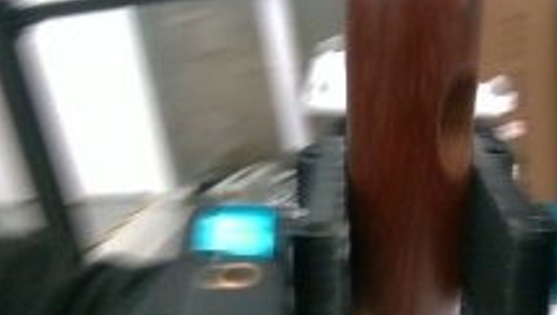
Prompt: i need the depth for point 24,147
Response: Measured from the camera, point 24,147 is 127.0 cm away.

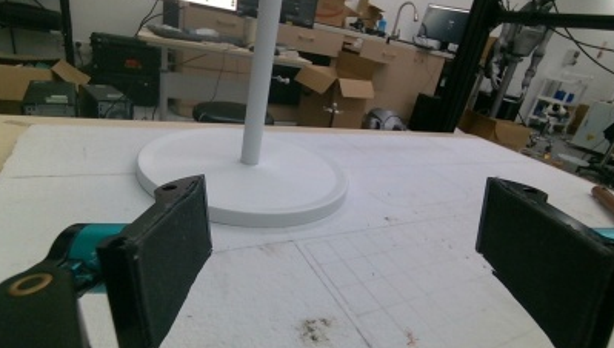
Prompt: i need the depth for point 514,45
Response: Measured from the camera, point 514,45 is 318.4 cm away.

